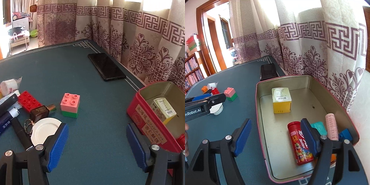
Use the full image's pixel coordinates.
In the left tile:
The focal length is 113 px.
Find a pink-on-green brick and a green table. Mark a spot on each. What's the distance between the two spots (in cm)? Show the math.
Pink-on-green brick: at (70, 104), depth ≈ 20.7 cm
Green table: at (98, 87), depth ≈ 30.7 cm
Gap in the image plane ≈ 6.7 cm
Depth gap = 30.7 - 20.7 = 10.0 cm
Straight-line distance = √(gap in the image plane² + depth gap²) = √(6.7² + 10.0²) = 12.0 cm
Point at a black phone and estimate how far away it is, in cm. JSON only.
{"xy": [106, 67], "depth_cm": 36.7}
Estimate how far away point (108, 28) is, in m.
0.38
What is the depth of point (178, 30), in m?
0.16
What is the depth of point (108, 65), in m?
0.38
